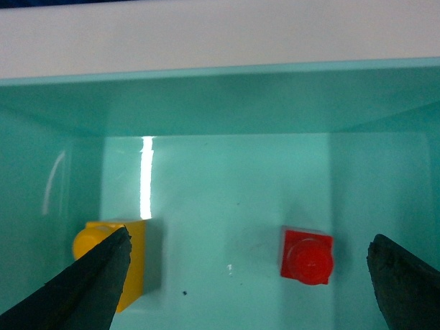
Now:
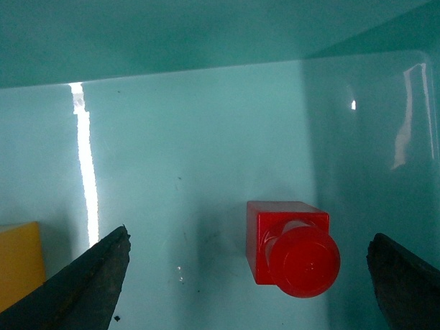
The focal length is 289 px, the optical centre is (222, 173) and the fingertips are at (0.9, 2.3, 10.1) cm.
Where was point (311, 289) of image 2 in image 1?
[313, 278]
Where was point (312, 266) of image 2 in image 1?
[315, 264]
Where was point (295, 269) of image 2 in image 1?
[304, 265]
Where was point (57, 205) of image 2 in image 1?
[158, 211]
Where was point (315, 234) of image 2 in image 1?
[320, 246]
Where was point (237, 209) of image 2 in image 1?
[274, 230]
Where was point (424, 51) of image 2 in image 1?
[423, 133]
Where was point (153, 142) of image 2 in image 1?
[223, 179]
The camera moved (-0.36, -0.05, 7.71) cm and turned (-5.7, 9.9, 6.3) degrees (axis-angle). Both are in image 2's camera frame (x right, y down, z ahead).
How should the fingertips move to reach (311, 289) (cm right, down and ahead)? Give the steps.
In image 1: (313, 278)
Lens distortion: small
Corrected for the turn = (313, 278) rotated by (5.7, -9.9, -6.3) degrees = (267, 236)
Shift in y = 236 − 289 = -53 px
Pixels from centre = 236 − 173 = 63 px
Depth = (focal length × move down − pixels from centre × move ahead) / shift = (289 × (-0.05) − 63 × 7.71) / (-53) = (-14.45 − 485.73) / (-53) = -500.18 / (-53) = 9.4 cm
Right of the camera = (x − centre x) × depth / focal length = (311 − 222) × 9.4 / 289 = 2.9 cm
Down from the camera = (y − centre y) × depth / focal length = (289 − 173) × 9.4 / 289 = 3.8 cm
Offset = (right, down, depth) − fingertips = (2.9, 3.8, 9.4) − (0.9, 2.3, 10.1) = (2.0, 1.5, -0.7) cm
Is that point where the fingertips would close? maybe
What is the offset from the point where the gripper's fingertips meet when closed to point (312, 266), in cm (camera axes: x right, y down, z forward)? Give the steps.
In image 1: (315, 264)
Lens distortion: small
Corrected for the turn = (315, 264) rotated by (5.7, -9.9, -6.3) degrees = (268, 223)
Shift in x = 268 − 312 = -44 px
Pixels from centre = 268 − 222 = 46 px
Depth = (focal length × move right − pixels from centre × move ahead) / shift = (289 × (-0.36) − 46 × 7.71) / (-44) = (-104.04 − 354.66) / (-44) = -458.7 / (-44) = 10.4 cm
Right of the camera = (x − centre x) × depth / focal length = (312 − 222) × 10.4 / 289 = 3.2 cm
Down from the camera = (y − centre y) × depth / focal length = (266 − 173) × 10.4 / 289 = 3.3 cm
Offset = (right, down, depth) − fingertips = (3.2, 3.3, 10.4) − (0.9, 2.3, 10.1) = (2.3, 1.0, 0.3) cm
Is that point where the fingertips would close? maybe
